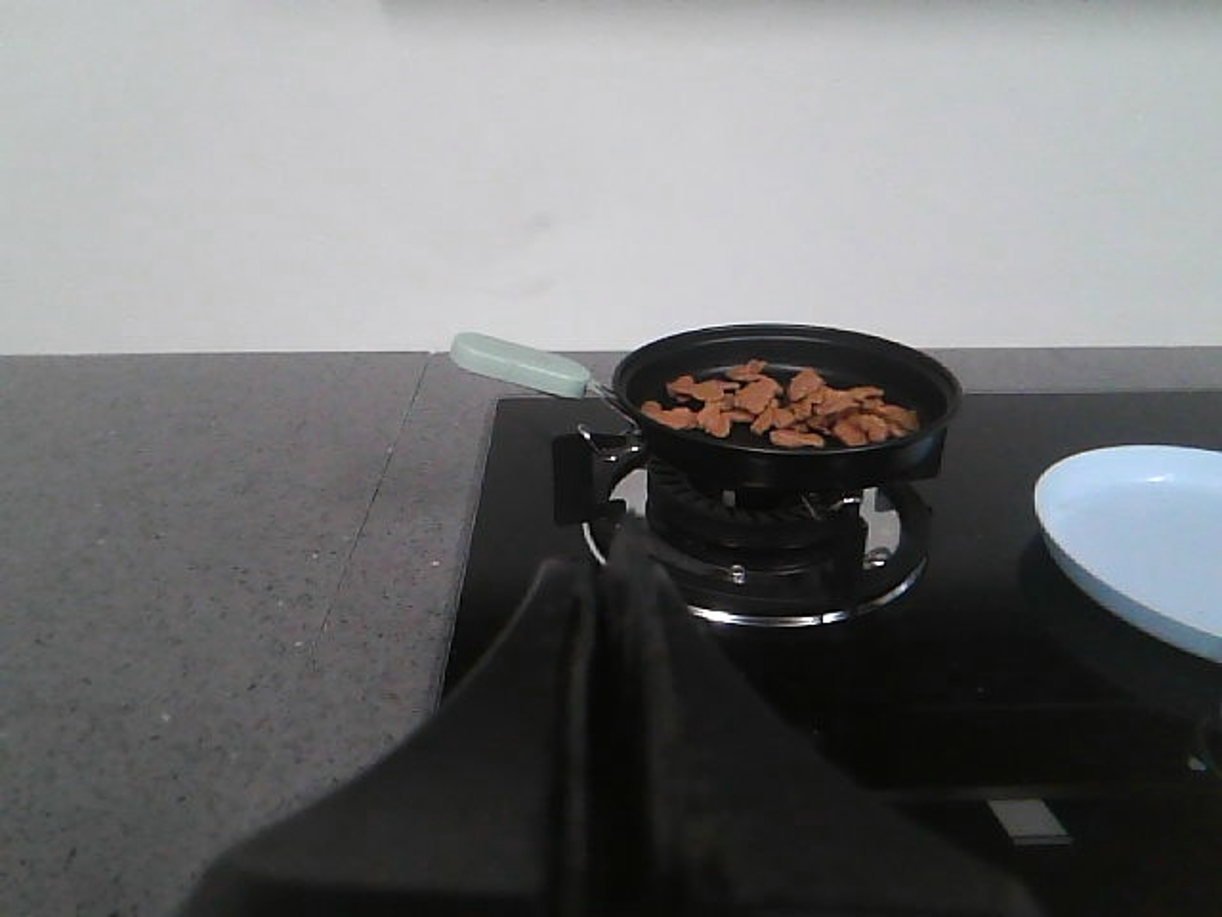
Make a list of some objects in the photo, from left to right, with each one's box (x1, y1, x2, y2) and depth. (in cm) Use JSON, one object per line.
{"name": "black gas stove", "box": [445, 392, 1222, 915], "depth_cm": 39.5}
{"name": "black frying pan", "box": [451, 325, 960, 491], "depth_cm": 47.7}
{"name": "brown meat piece", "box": [642, 401, 697, 430], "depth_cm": 46.2}
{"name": "brown meat piece", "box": [697, 403, 731, 437], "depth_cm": 45.7}
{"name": "brown meat piece", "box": [726, 359, 768, 382], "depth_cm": 51.9}
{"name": "brown meat piece", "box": [735, 376, 781, 415], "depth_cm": 46.7}
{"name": "brown meat piece", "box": [769, 428, 825, 449], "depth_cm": 44.0}
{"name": "brown meat piece", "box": [787, 367, 825, 401], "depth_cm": 47.1}
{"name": "brown meat piece", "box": [813, 388, 857, 418], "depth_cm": 45.6}
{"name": "brown meat piece", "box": [832, 415, 869, 447], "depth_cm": 44.2}
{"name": "white plate", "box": [1035, 445, 1222, 663], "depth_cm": 48.4}

